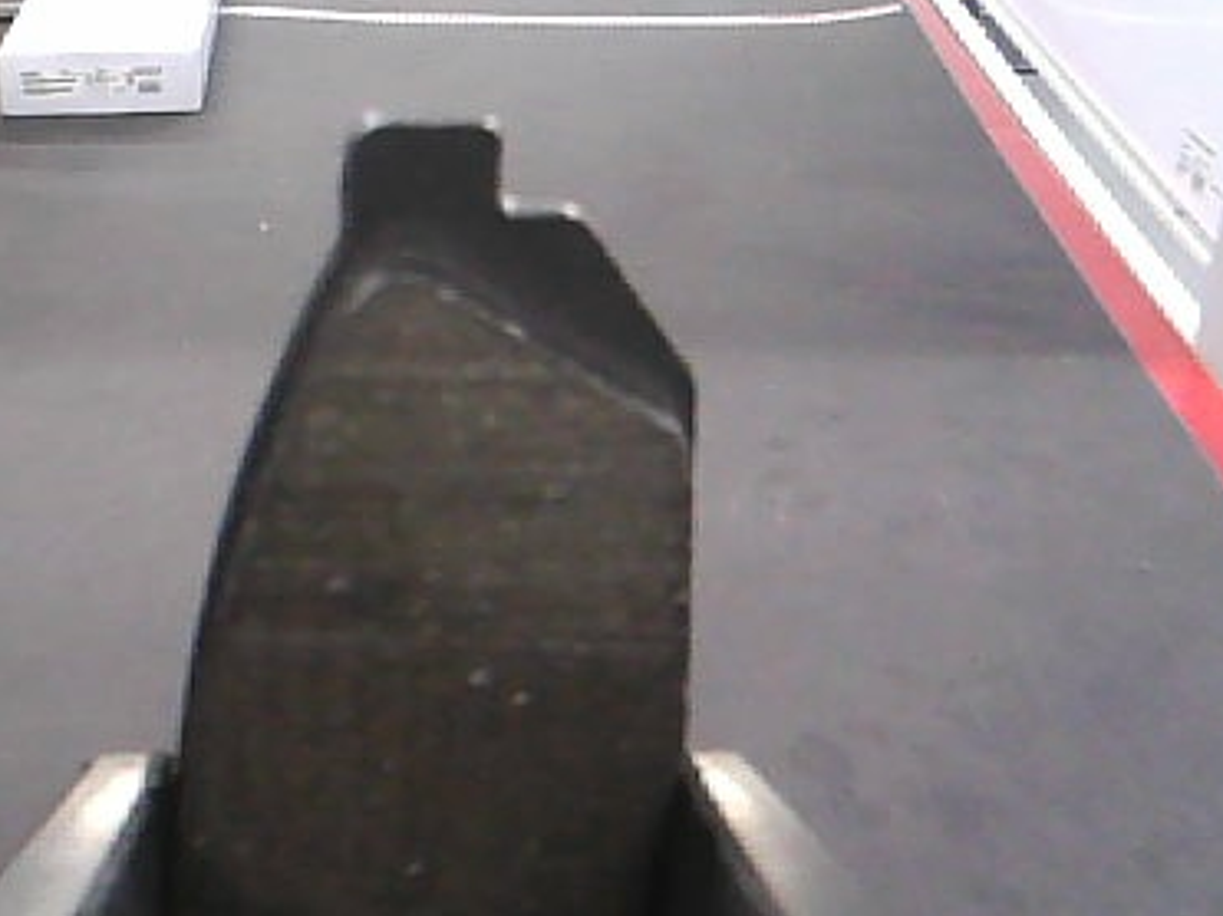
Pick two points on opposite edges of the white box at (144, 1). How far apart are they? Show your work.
True span ~ 14.4 cm
Opposite edges: (24, 1), (219, 1)
Span in pixels = 219 - 24 = 195 px
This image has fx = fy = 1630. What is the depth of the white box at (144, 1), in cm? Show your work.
Distance from the camera = focal length * true span / span in pixels = 1630 * 14.4 / 195 = 120.4 cm
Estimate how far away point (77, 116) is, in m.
1.125
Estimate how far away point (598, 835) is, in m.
0.121
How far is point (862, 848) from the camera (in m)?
0.494
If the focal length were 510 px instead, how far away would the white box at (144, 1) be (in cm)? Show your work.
Distance from the camera = focal length * true span / span in pixels = 510 * 14.4 / 195 = 37.7 cm
